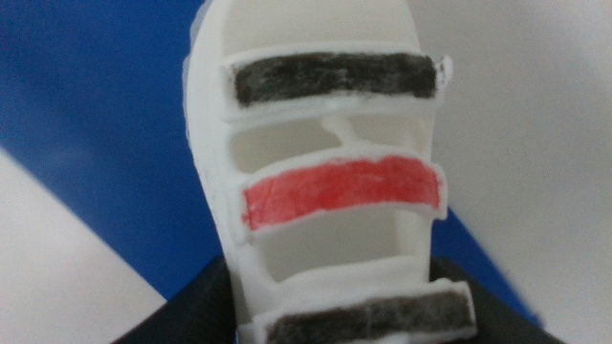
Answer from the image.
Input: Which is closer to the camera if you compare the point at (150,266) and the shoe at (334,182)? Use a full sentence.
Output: Comparing the point at (150,266) and the shoe at (334,182), the smaller distance from the camera belongs to the shoe at (334,182).
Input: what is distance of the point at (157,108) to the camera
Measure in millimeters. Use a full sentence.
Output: The point at (157,108) lies at roughly 148 millimeters from the camera.
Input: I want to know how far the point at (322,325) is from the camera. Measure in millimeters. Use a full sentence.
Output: Along the camera's viewing axis, the point at (322,325) is 73 millimeters out.
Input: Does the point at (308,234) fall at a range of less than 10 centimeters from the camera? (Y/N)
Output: Y
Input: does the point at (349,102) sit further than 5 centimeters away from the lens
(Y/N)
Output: Y
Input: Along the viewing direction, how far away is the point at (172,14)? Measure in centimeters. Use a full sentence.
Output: Relative to the camera, the point at (172,14) sits at a depth of 13.7 centimeters.
